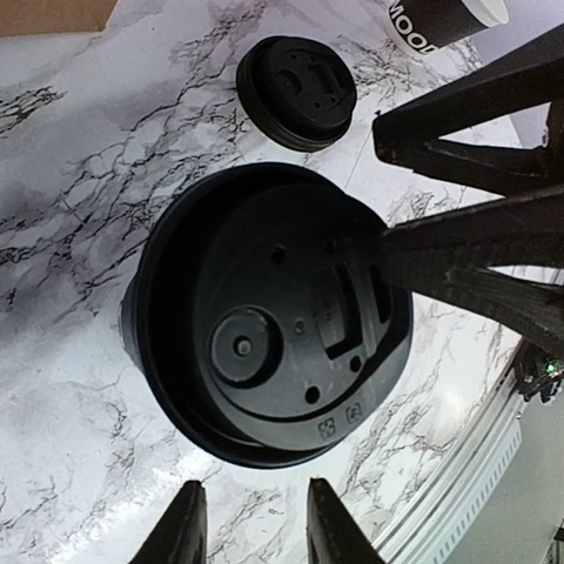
[request] Taking max over x of the image's centre point and the cup, which would be picked, the centre or the object?
[reply] the object
[request] If the cup should be pushed away from the lid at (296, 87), do the fingers go on its right or left side in the camera image?
[reply] left
